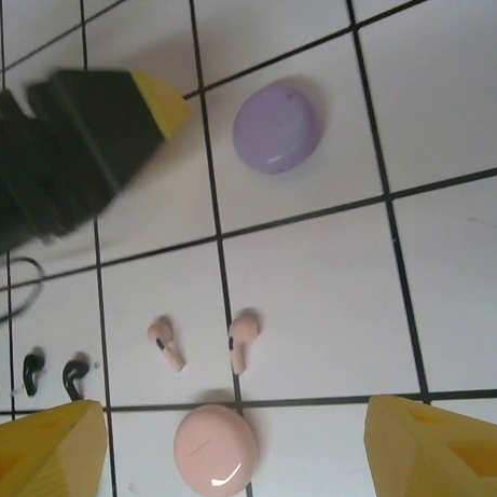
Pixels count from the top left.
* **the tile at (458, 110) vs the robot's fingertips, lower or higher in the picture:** Higher
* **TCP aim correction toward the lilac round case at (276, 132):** Right by 2.5cm, up by 3.3cm
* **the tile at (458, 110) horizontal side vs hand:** Right
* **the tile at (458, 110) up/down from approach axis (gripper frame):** Up by 4.7cm
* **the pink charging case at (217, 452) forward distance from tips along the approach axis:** 9.6cm
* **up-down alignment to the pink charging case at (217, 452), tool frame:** Down by 12.7cm
